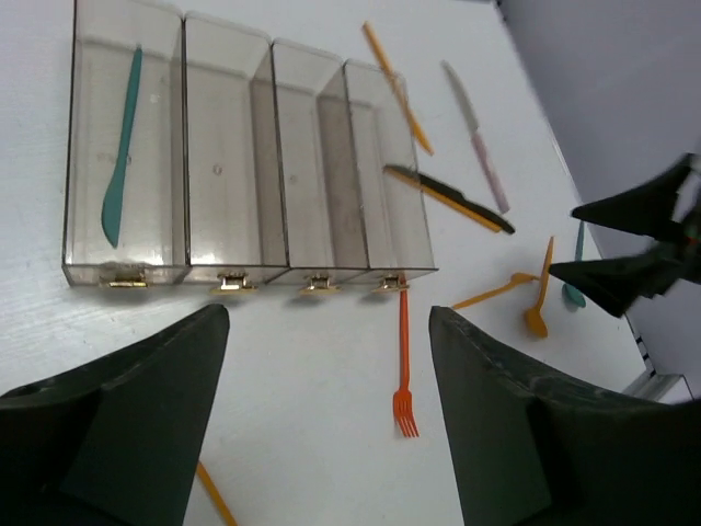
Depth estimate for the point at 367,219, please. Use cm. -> Roughly 48.2 centimeters.
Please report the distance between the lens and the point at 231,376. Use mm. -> Around 371 millimeters.
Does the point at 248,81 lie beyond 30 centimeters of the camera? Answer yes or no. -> yes
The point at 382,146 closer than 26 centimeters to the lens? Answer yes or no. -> no
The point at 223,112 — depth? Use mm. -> 425 millimeters.
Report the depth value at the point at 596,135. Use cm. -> About 72.4 centimeters.
